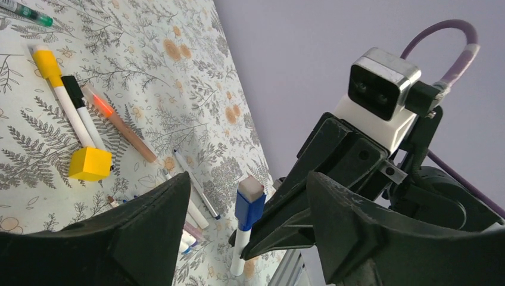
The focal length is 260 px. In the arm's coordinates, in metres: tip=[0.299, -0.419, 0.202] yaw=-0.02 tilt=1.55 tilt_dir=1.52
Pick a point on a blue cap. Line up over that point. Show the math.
Blue cap: pixel (248, 210)
Spot straight below the gripper: (63, 232)
Gap right in the picture ≈ 0.002 m
Gap up in the picture ≈ -0.019 m (measured in the arm's xy plane; from this camera angle, the point appears above the landing spot)
Picture right, in the arm's axes = (cos(yaw), sin(yaw)) = (cos(-0.02), sin(-0.02)) = (1.000, -0.020)
Picture up, in the arm's axes = (-sin(yaw), cos(yaw)) = (0.020, 1.000)
Move = gap right * picture right + gap up * picture up = 0.002 * (1.000, -0.020) + (-0.019) * (0.020, 1.000) = (0.002, -0.019) m
Target = tip + move = (0.299, -0.419) + (0.002, -0.019) = (0.301, -0.438) m
Distance to move = sqrt(0.002^2 + (-0.019)^2) = 0.019 m
Lined up to begin with (within 0.02 m)? 0.019 < 0.02, so yes
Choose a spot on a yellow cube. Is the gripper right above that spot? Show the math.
Yellow cube: pixel (92, 159)
Spot straight below the gripper: (63, 232)
Gap right in the picture ≈ -0.016 m (measured in the arm's xy plane; from this camera angle, the point appears right of the landing spot)
Gap up in the picture ≈ 0.059 m
Picture right, in the arm's axes = (cos(yaw), sin(yaw)) = (cos(-0.02), sin(-0.02)) = (1.000, -0.020)
Picture up, in the arm's axes = (-sin(yaw), cos(yaw)) = (0.020, 1.000)
Move = gap right * picture right + gap up * picture up = -0.016 * (1.000, -0.020) + 0.059 * (0.020, 1.000) = (-0.015, 0.059) m
Target = tip + move = (0.299, -0.419) + (-0.015, 0.059) = (0.284, -0.360) m
Distance to move = sqrt((-0.015)^2 + 0.059^2) = 0.061 m
Lined up (within 0.02 m)? 0.061 >= 0.02, so no
